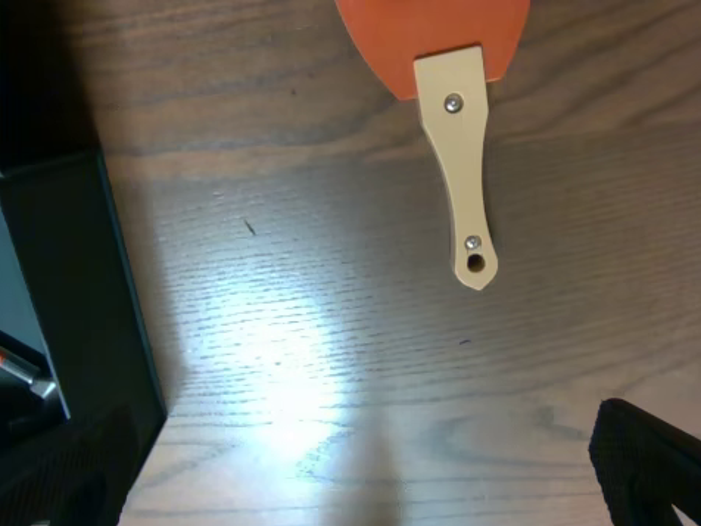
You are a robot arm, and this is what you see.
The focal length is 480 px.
gripper-frame in-plane TCP move to the handle at (448, 72) (cm; use signs: + is left and down): -4.1, -5.9
approach-axis distance from the jaw tips to the handle at (448, 72) (cm): 17.8
